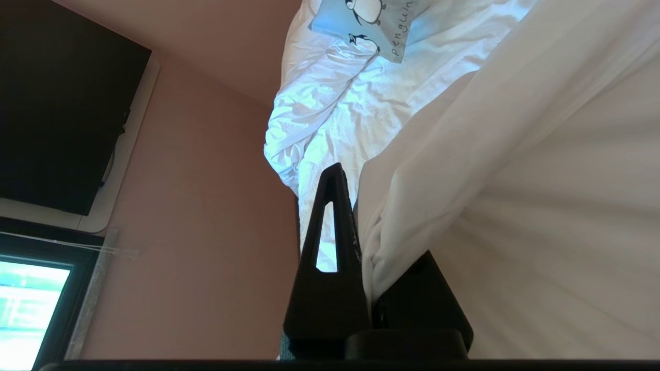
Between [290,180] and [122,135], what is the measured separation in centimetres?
104.2

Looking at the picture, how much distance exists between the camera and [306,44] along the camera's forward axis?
1.19 m

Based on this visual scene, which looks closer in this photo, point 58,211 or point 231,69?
point 58,211

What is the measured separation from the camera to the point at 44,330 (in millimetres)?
1248

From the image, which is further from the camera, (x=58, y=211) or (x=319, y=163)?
(x=58, y=211)

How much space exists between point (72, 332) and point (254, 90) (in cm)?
195.6

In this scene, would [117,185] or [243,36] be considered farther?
[243,36]

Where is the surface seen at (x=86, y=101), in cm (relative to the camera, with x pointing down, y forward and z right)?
(-44.8, 169.4, -126.0)

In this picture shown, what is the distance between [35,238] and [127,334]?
1.744ft

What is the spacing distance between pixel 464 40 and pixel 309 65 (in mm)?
546

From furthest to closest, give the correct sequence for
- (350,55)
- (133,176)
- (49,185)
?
(133,176), (49,185), (350,55)

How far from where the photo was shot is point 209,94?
7.794ft

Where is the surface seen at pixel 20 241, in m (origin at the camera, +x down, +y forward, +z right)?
(0.211, 1.284, -1.213)

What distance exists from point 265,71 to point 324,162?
1654 millimetres

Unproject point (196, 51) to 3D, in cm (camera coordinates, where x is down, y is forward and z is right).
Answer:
(-95.4, 230.4, -93.4)

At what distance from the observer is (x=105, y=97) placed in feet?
5.81

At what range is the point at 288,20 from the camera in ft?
7.32

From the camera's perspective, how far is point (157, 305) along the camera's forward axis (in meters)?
1.47

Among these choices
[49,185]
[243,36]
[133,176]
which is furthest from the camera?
[243,36]

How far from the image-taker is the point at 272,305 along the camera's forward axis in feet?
5.98

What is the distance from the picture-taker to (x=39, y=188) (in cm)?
137.6

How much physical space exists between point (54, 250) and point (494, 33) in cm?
172.3

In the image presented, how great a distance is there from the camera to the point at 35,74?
62.86 inches
